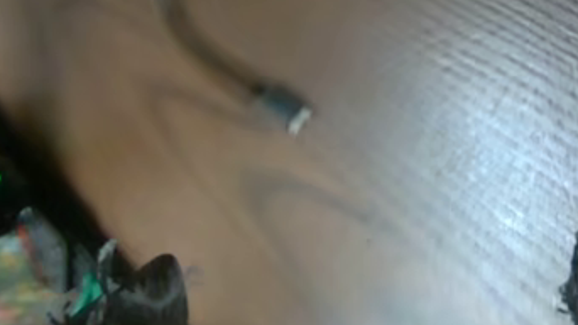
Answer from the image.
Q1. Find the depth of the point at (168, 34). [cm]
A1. Roughly 31.6 centimetres from the viewpoint.

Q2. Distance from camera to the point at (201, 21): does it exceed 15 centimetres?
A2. yep

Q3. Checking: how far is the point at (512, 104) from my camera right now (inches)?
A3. Around 7.2 inches.

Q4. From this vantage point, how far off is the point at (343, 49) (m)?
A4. Its depth is about 0.228 metres.

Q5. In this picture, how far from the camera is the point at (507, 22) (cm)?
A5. Roughly 17.3 centimetres.

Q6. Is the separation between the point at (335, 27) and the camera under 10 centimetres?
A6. nope

